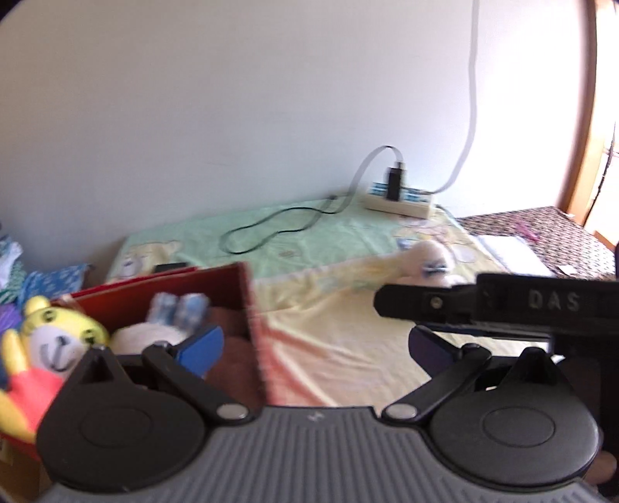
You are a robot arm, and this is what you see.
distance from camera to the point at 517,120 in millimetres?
712 mm.
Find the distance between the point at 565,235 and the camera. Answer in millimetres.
802 mm.
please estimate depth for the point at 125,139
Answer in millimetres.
478 mm.
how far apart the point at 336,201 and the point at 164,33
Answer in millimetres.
557 mm.
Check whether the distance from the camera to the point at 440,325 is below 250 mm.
Yes.
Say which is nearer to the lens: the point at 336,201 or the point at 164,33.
The point at 164,33.
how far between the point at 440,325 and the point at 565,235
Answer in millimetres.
1111 mm.
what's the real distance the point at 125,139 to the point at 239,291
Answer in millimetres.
469 mm.
